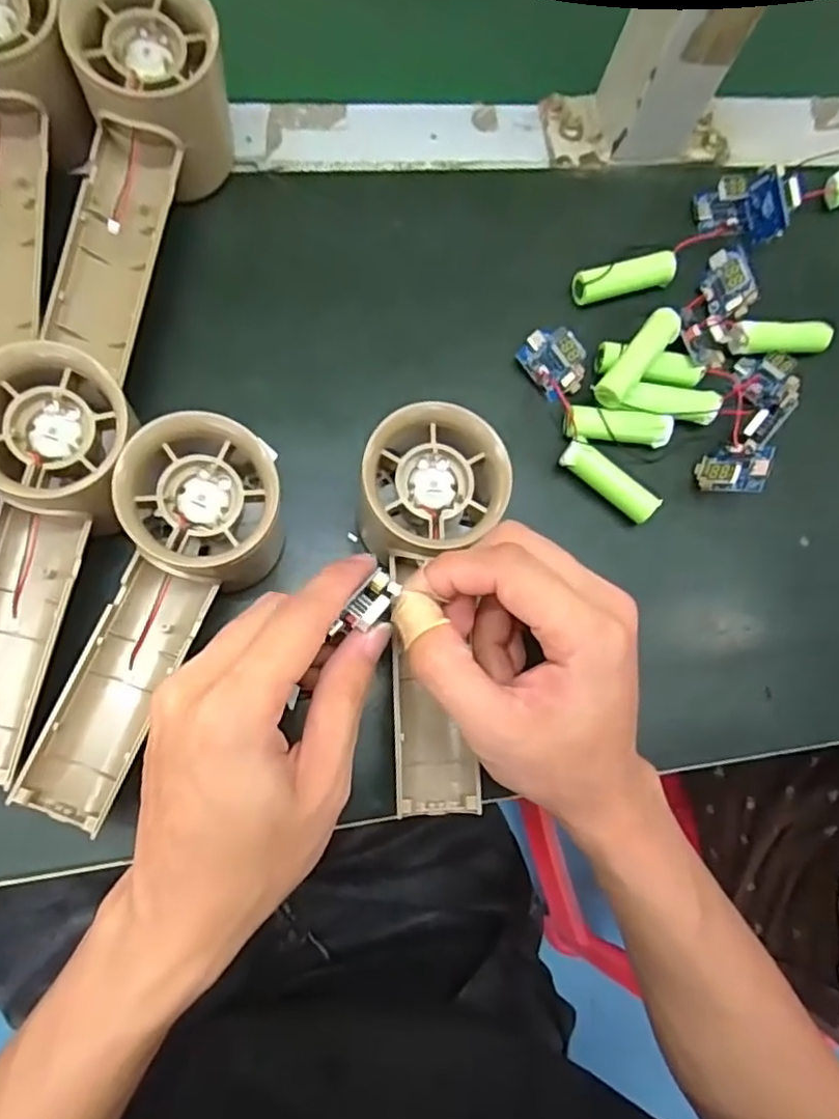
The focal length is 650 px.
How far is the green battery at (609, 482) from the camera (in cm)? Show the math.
Edge pixels: (565, 448), (652, 516)
Physical span: about 5.2 cm
Apparent span = sqrt((652 - 565)^2 + (516 - 448)^2) = 110 px
Distance = focal length * physical span / apparent span = 650 * 5.2 / 110 = 30.7 cm
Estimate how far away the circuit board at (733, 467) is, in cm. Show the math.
Edge pixels: (693, 469), (772, 469)
Physical span: about 3.7 cm
Apparent span = 772 - 693 = 79 px
Distance = focal length * physical span / apparent span = 650 * 3.7 / 79 = 30.4 cm
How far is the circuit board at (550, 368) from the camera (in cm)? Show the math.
Edge pixels: (530, 332), (579, 390)
Physical span: about 3.5 cm
Apparent span = sqrt((579 - 530)^2 + (390 - 332)^2) = 76 px
Distance = focal length * physical span / apparent span = 650 * 3.5 / 76 = 29.9 cm
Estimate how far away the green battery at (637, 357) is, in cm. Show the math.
Edge pixels: (676, 311), (598, 403)
Physical span: about 5.6 cm
Apparent span = sqrt((676 - 598)^2 + (403 - 311)^2) = 121 px
Distance = focal length * physical span / apparent span = 650 * 5.6 / 121 = 30.1 cm
